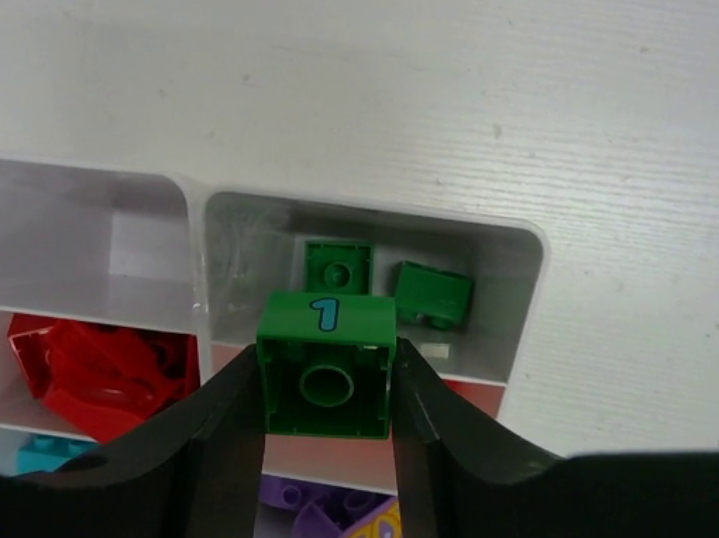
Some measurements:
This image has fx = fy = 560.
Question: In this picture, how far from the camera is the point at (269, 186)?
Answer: Approx. 28.3 cm.

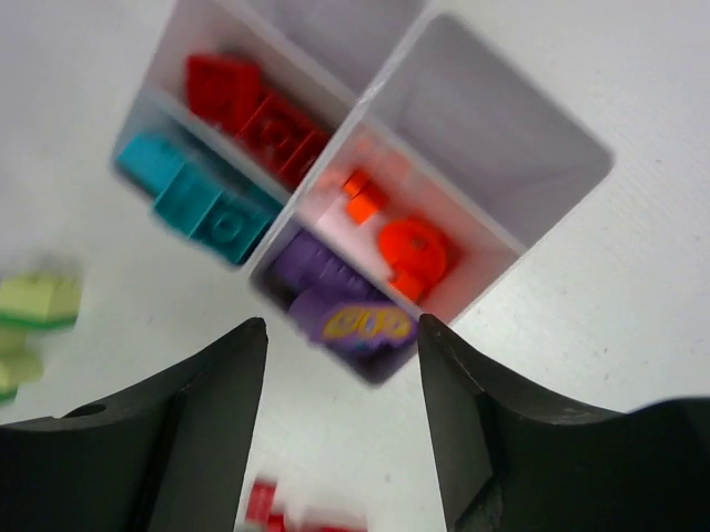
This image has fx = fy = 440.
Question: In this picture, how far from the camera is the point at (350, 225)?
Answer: Approx. 29.5 cm.

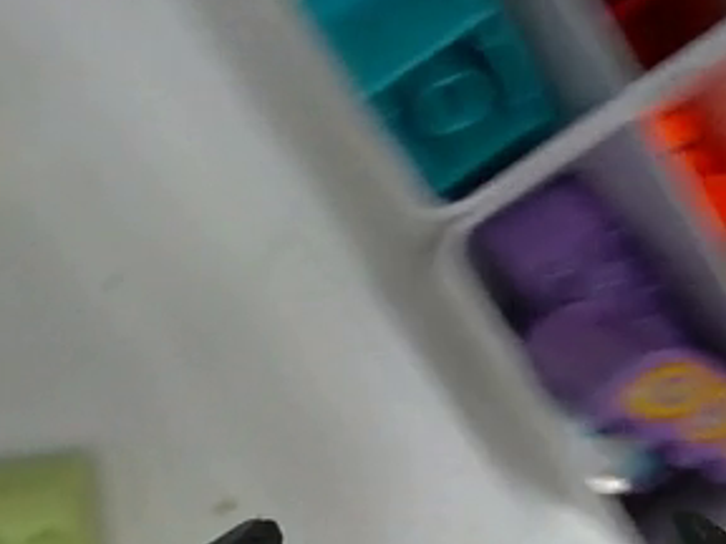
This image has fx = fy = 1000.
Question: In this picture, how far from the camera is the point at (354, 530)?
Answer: Approx. 28.6 cm.

